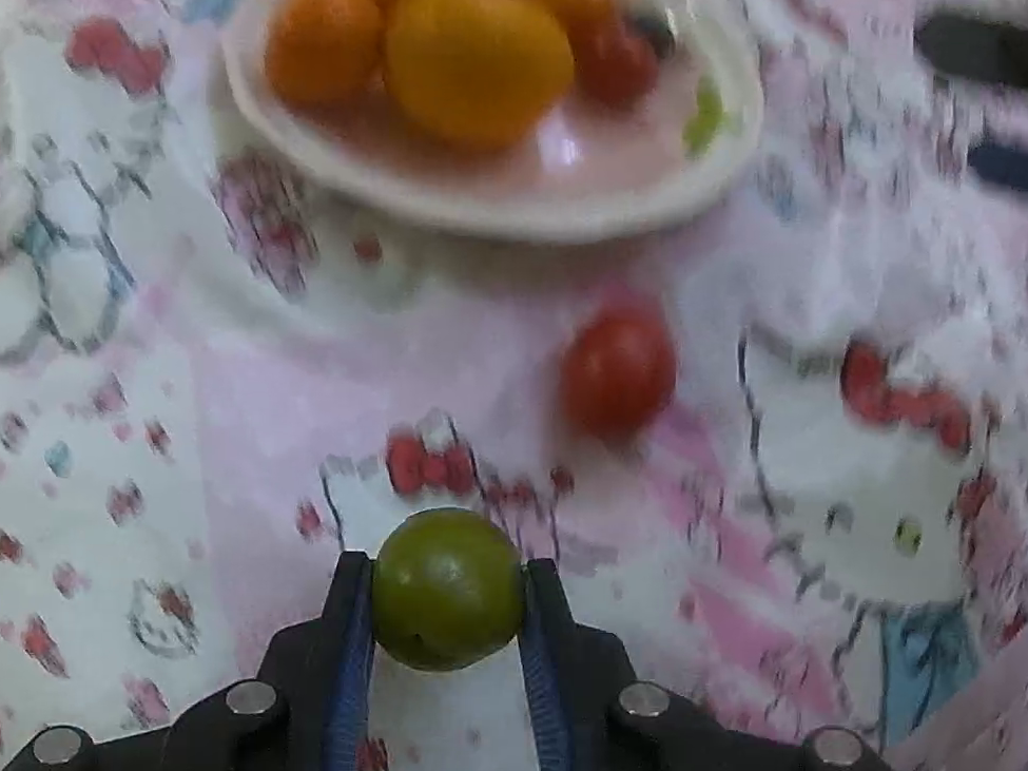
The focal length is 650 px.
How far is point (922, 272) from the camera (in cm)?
20.0
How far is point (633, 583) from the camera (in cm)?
16.2
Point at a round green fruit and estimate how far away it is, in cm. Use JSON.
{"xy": [448, 574], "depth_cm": 10.8}
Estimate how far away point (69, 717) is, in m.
0.126
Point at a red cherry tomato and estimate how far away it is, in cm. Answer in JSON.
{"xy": [618, 365], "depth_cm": 16.6}
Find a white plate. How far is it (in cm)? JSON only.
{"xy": [595, 174], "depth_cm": 20.9}
